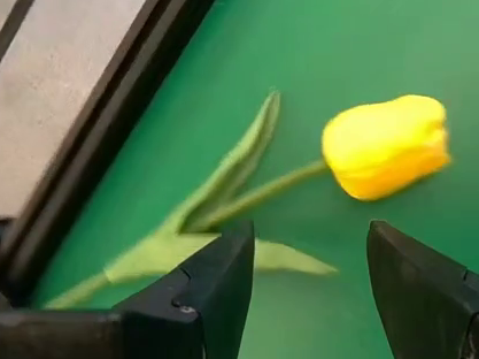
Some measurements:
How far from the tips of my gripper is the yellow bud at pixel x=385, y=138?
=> Roughly 53 millimeters.
